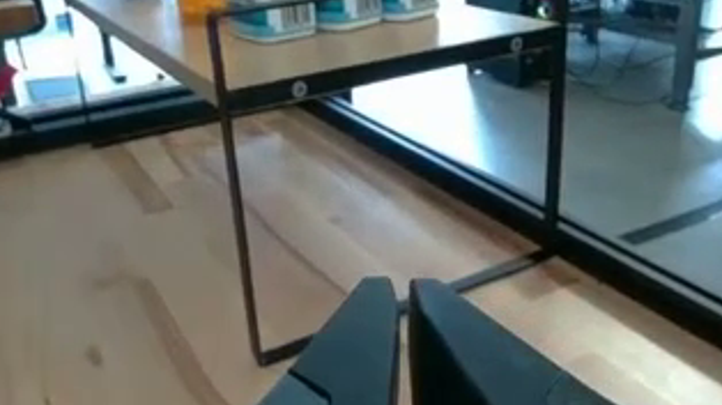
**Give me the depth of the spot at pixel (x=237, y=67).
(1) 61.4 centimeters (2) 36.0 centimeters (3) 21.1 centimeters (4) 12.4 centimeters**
(2)

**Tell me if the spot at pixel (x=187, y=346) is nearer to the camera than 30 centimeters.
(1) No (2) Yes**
(1)

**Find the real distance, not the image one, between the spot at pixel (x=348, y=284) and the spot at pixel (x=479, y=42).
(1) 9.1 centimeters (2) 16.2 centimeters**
(2)

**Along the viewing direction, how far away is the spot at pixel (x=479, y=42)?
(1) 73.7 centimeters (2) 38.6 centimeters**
(2)

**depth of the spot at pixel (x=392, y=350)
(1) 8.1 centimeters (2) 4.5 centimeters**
(1)

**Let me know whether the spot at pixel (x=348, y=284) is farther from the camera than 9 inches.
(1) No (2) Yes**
(2)

